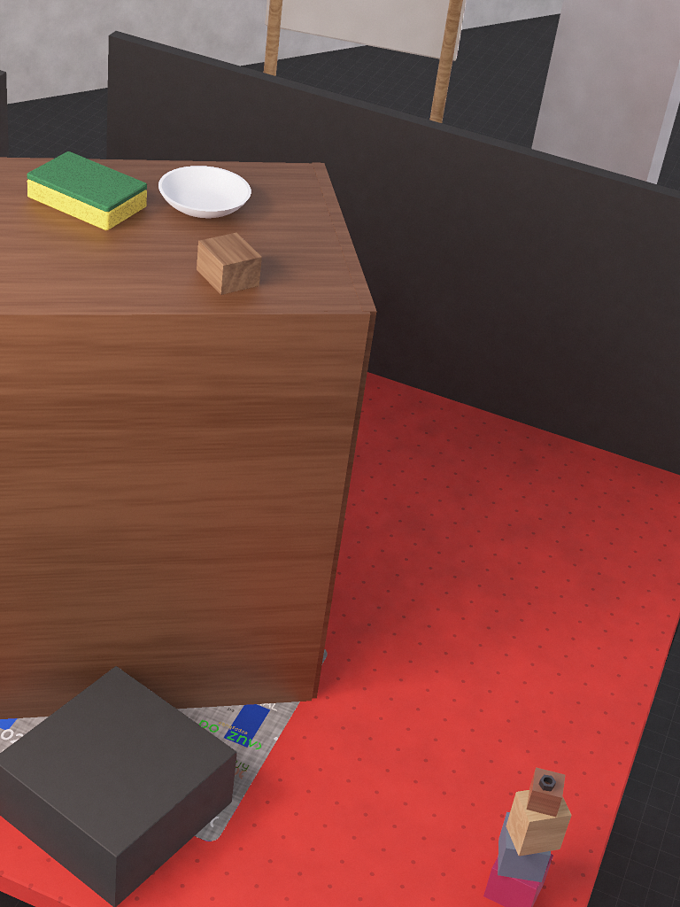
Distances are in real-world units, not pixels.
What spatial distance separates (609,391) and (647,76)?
1.978m

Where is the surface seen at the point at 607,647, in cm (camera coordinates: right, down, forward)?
(31.5, 22.9, 172.1)

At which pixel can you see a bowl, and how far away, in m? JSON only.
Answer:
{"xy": [204, 190], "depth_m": 1.420}

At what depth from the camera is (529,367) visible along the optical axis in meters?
1.996

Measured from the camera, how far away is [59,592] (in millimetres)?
1434

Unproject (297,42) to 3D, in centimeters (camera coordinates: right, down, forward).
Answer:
(-13.2, -129.3, 459.9)

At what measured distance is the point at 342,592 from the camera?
5.720 ft

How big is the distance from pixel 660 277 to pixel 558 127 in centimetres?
212.1

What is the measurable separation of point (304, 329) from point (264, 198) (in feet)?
0.668

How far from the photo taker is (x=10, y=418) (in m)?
1.292

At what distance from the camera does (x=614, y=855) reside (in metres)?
2.345

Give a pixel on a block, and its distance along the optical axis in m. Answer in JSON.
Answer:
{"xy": [544, 797], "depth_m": 1.329}

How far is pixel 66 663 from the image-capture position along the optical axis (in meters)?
1.499

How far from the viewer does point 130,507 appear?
1.381 metres

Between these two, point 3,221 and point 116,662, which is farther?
point 116,662

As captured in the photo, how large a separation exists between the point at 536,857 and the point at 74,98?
3313 millimetres

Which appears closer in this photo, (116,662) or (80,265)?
(80,265)

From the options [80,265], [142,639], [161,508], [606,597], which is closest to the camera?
[80,265]

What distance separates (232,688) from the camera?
1567 millimetres
